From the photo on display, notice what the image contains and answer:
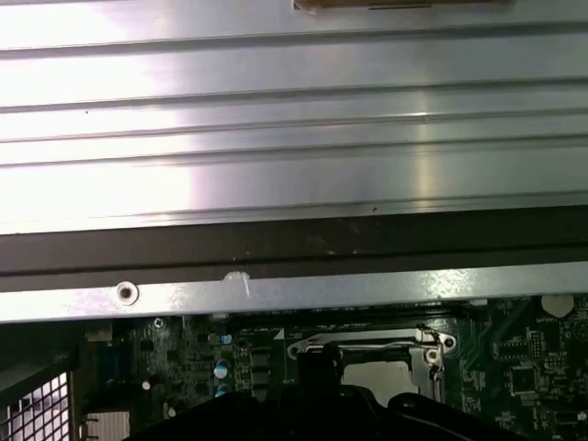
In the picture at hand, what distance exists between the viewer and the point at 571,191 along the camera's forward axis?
0.25 meters

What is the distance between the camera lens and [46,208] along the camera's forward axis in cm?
24.0

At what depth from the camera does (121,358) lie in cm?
22.0

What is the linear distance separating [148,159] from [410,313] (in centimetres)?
19.7

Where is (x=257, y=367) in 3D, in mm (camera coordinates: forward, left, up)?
(222, 21, -86)

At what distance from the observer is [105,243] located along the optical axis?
75 millimetres

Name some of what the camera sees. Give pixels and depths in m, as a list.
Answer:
- case wall (294, 293): 0.075 m

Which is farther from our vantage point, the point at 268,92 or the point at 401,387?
the point at 268,92

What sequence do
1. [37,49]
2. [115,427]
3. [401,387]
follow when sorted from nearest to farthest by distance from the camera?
[115,427], [401,387], [37,49]

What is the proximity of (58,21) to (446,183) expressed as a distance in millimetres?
286

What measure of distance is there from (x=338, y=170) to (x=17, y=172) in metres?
0.21

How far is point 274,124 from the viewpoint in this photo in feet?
0.81

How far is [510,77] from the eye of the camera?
0.25 m

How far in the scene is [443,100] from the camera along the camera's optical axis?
9.78 inches

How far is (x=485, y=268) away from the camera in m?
0.07

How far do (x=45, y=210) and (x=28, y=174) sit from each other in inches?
1.09

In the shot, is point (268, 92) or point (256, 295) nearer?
point (256, 295)

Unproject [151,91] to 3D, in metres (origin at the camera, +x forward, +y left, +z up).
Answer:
(0.243, 0.095, 0.090)
